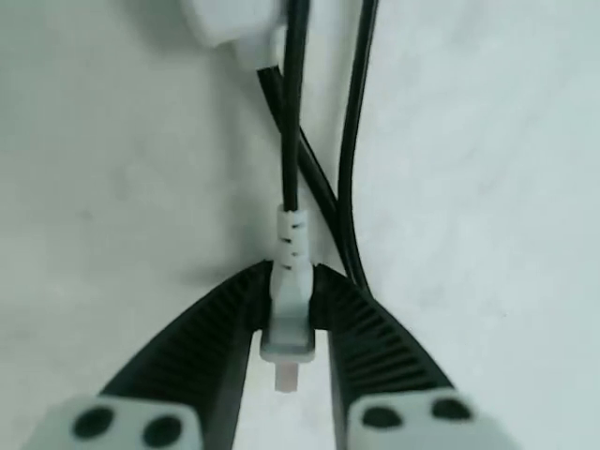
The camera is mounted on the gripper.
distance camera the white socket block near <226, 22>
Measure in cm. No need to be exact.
The camera is 9 centimeters from the white socket block near <226, 22>.
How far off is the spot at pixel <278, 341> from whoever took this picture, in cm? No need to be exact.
Maybe 12 centimeters.
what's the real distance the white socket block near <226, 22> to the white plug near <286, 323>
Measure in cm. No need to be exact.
Close to 8 centimeters.
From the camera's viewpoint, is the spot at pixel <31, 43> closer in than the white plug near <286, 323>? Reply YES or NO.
YES.
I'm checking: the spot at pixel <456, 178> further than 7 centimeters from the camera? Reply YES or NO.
YES.
